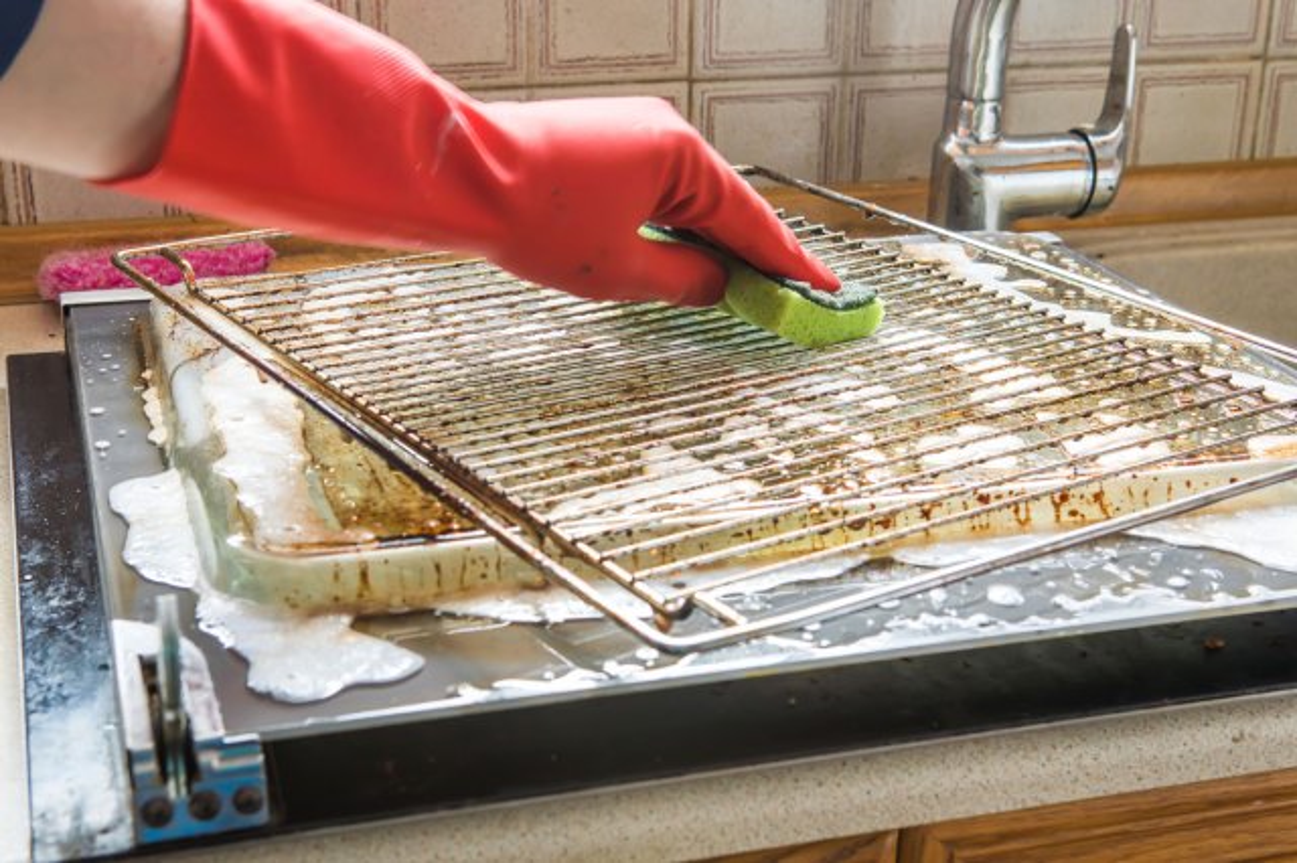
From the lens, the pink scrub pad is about 1210mm away.
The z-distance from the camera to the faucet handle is 1329mm.
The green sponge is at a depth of 1050mm.
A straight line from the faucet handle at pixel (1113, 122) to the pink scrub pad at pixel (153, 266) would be 504mm long.
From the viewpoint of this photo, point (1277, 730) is 903mm away.
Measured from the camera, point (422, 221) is 945mm away.
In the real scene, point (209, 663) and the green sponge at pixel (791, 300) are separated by 311mm, point to point.
